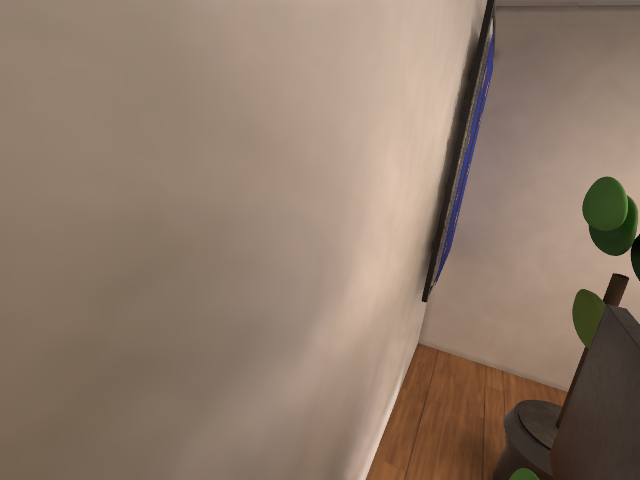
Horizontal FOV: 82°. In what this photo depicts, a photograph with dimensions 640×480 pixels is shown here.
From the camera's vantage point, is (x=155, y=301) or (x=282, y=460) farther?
(x=282, y=460)

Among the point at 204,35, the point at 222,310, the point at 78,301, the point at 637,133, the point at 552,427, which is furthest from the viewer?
the point at 637,133

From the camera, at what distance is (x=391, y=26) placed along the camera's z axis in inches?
26.16

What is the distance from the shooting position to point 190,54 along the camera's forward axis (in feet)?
0.879

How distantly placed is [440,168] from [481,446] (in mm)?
1732

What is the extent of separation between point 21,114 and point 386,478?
230.4 cm

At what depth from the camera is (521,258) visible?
2839mm

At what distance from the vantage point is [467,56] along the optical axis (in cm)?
182.7

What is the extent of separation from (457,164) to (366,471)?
164.8cm

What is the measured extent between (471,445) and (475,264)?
4.360 feet

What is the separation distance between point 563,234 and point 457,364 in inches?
51.80

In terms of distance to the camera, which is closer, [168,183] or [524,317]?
[168,183]

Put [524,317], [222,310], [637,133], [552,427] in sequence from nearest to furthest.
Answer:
[222,310] → [552,427] → [637,133] → [524,317]

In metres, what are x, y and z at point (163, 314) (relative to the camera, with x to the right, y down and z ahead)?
(-0.129, 0.061, 0.303)

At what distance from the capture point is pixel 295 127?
431 millimetres

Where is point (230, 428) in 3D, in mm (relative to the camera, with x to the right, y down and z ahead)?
(-110, 232, 454)

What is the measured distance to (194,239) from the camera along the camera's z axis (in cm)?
31.7

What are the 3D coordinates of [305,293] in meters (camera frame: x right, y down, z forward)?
(-0.023, 0.084, 0.578)

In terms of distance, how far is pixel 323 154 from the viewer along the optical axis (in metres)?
0.521

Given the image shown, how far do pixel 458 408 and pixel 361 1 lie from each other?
271.3cm

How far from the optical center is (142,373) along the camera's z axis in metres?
0.297

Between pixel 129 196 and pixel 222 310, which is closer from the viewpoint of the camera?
pixel 129 196

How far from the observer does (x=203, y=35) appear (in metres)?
0.275
